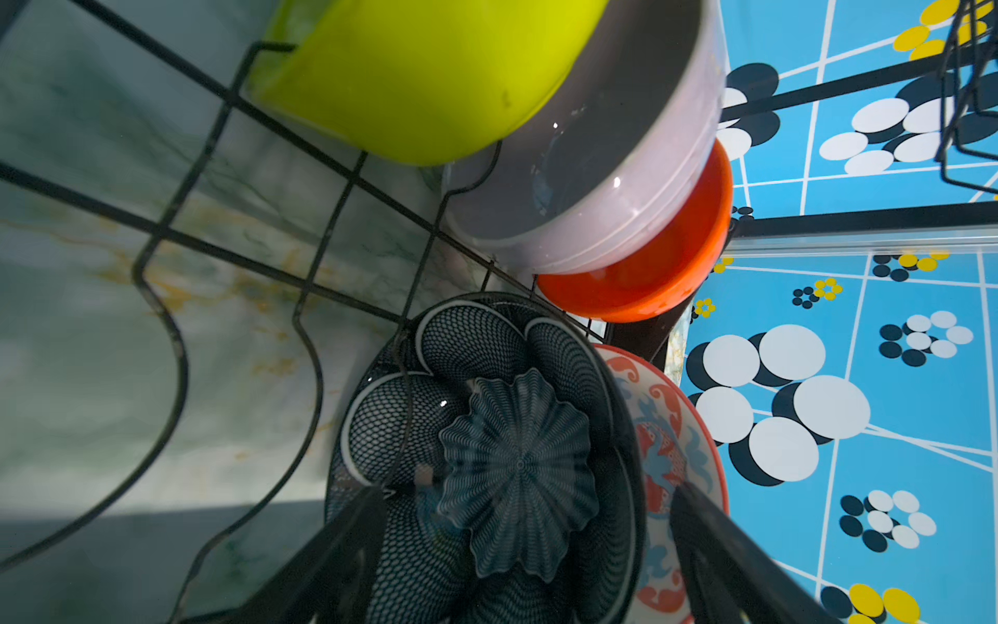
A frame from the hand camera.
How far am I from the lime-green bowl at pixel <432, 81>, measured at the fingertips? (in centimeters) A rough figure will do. Around 10 cm
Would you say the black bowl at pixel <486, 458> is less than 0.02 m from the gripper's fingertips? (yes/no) No
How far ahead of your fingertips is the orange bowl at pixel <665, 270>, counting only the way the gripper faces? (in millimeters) Around 89 mm
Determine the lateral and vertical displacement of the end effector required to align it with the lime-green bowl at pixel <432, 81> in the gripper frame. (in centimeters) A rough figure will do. Left 2 cm; up 9 cm
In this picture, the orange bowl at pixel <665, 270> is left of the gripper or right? Right
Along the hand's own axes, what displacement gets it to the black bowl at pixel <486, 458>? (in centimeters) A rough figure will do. Left 1 cm; down 3 cm; forward 4 cm
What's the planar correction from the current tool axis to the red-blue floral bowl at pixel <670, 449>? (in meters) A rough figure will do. Right 0.07 m; down 0.05 m
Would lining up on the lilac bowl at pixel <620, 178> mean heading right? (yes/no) Yes
